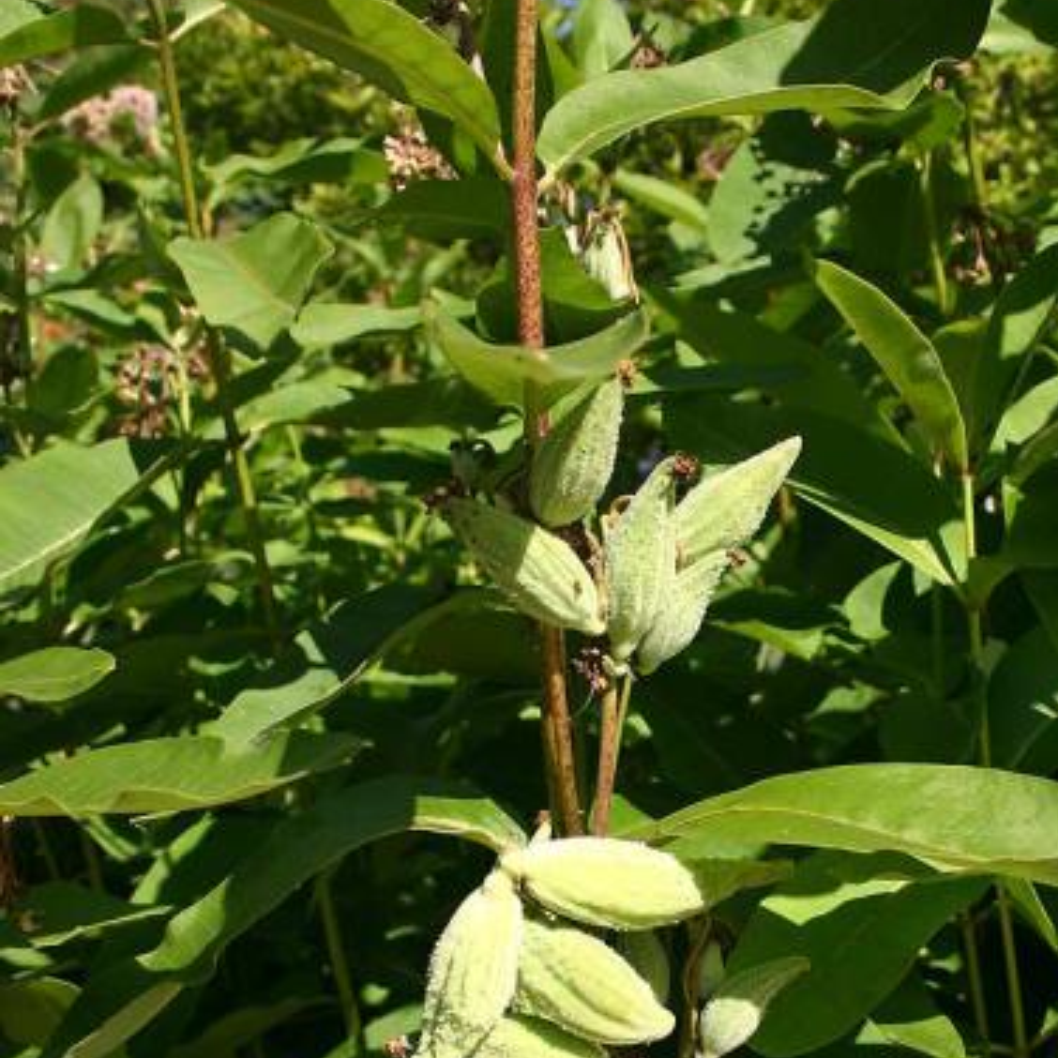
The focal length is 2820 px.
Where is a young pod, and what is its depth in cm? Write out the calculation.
Location: (626, 882)
Edge pixels: (502, 868), (778, 876)
Size in pixels = sqrt((778 - 502)^2 + (876 - 868)^2) = 276 px
Actual size: about 8.8 cm
Depth = focal length * actual size / size in pixels = 2820 * 8.8 / 276 = 89.9 cm
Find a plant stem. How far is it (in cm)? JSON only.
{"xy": [209, 336], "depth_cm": 130.5}
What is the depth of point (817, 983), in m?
0.997
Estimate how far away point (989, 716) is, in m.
1.154
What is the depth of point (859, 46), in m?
0.988
